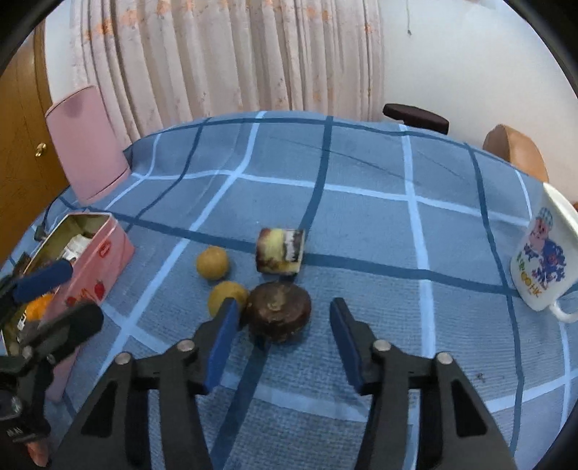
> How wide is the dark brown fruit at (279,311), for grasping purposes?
3.9 centimeters
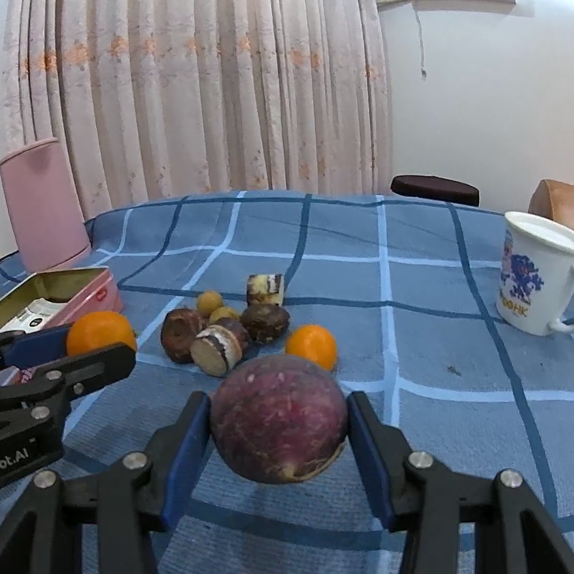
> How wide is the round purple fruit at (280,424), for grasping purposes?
4.7 centimeters
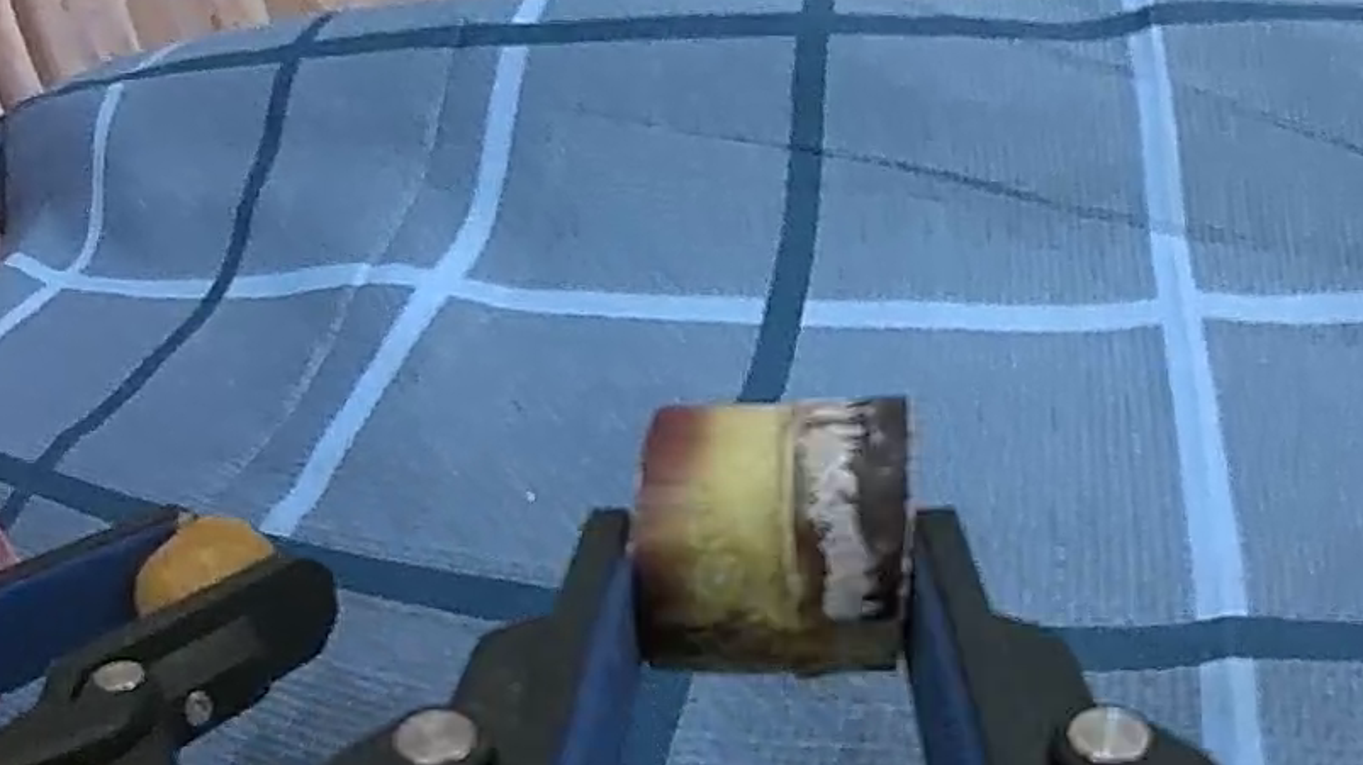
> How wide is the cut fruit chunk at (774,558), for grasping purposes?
2.9 centimeters
